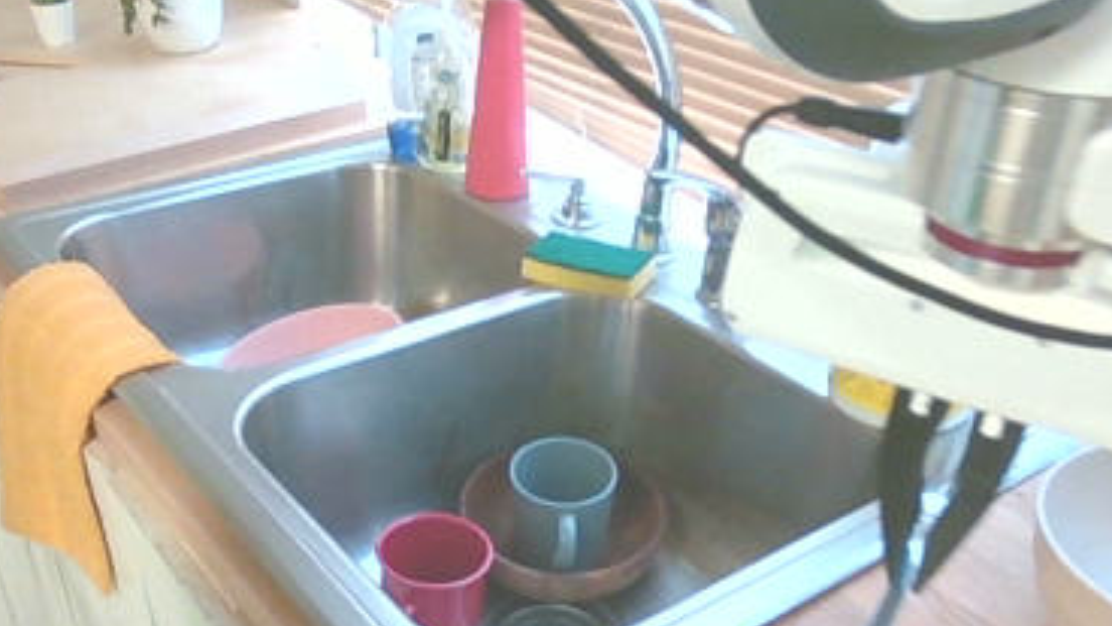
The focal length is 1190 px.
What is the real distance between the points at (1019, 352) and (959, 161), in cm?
8.0
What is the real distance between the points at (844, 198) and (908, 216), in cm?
2.4
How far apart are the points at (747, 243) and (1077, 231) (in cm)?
12.8
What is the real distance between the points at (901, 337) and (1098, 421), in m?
0.074
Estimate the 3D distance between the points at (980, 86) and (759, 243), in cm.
11.2
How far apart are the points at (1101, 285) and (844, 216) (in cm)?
9.1
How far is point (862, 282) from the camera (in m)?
0.449
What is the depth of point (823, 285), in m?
0.460
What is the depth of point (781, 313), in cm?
47.6
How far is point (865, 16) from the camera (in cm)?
30.5
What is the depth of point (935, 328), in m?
0.440
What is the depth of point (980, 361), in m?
0.436
